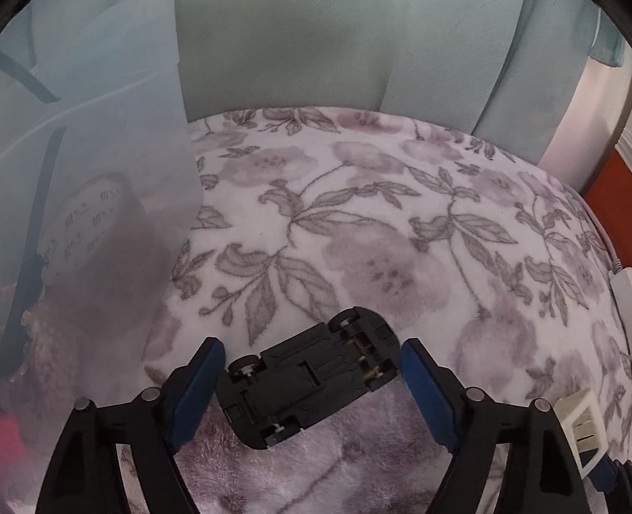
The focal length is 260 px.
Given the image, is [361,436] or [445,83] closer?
[361,436]

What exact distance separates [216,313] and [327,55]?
0.237 meters

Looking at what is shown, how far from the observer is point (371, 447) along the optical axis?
0.089 meters

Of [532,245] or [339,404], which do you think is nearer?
[339,404]

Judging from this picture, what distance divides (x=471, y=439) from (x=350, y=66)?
0.277m

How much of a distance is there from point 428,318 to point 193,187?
0.538 feet

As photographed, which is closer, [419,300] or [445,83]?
[419,300]

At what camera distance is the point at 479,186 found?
0.654ft

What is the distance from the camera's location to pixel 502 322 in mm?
123

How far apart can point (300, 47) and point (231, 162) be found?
12.9 centimetres

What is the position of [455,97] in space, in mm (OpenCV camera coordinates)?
(140, -162, 200)

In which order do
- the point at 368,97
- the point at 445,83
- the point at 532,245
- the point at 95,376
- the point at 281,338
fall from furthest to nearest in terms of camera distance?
1. the point at 368,97
2. the point at 445,83
3. the point at 532,245
4. the point at 281,338
5. the point at 95,376

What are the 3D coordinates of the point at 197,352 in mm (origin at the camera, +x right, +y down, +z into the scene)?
(-47, 37, 91)

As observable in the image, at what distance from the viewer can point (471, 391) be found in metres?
0.066

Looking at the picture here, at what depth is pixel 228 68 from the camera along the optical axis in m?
0.201

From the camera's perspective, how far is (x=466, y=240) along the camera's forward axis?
0.160 metres

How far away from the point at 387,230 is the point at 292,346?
10.0 centimetres

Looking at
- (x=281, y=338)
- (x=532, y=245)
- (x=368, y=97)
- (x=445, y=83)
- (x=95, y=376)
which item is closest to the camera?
(x=95, y=376)

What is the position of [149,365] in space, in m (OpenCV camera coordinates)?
(-0.086, 0.055, 0.107)

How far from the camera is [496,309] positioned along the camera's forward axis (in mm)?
128

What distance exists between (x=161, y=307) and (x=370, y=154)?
0.198 meters

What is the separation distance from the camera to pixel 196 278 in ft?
0.457

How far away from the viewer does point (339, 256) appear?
149mm
